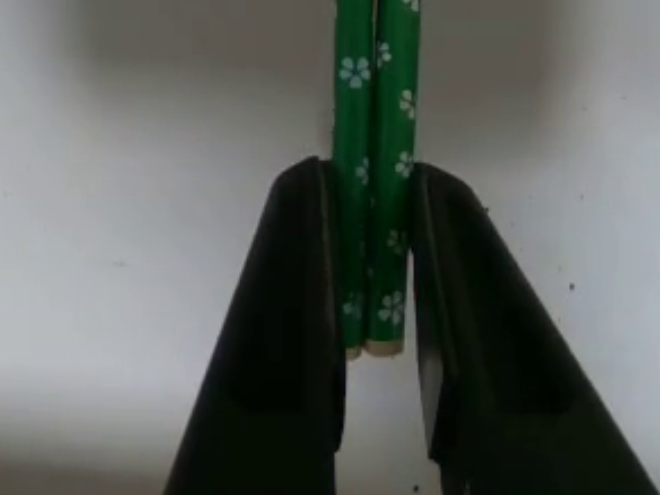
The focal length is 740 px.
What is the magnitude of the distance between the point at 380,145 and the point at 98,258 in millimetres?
88

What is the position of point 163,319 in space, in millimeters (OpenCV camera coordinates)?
(-40, 17, 178)

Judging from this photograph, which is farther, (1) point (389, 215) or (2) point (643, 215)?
(2) point (643, 215)

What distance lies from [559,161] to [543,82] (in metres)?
0.018

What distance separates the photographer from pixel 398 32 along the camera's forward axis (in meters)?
0.108

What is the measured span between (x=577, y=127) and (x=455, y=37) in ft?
0.108

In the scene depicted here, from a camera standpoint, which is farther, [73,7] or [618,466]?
[73,7]

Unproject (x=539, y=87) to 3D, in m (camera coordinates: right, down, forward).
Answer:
(0.044, -0.034, 0.154)

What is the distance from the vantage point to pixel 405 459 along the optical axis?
184 mm

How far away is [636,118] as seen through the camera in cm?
15.6

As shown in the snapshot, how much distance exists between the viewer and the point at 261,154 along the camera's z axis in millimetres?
162

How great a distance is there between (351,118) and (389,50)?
0.012 metres

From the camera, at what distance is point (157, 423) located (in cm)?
18.9

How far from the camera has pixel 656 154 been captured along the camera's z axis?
0.158 metres

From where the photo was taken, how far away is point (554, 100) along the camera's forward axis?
155 mm

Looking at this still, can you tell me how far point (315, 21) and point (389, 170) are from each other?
0.052 metres

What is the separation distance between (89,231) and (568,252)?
0.359ft

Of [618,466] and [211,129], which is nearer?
[618,466]

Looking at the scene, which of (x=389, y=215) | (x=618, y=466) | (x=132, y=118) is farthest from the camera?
(x=132, y=118)

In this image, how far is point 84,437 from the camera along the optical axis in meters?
0.192

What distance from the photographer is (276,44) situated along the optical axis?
0.504ft

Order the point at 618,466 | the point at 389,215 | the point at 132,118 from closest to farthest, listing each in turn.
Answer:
the point at 618,466 < the point at 389,215 < the point at 132,118

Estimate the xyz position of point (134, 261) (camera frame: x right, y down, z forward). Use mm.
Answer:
(-46, 3, 173)
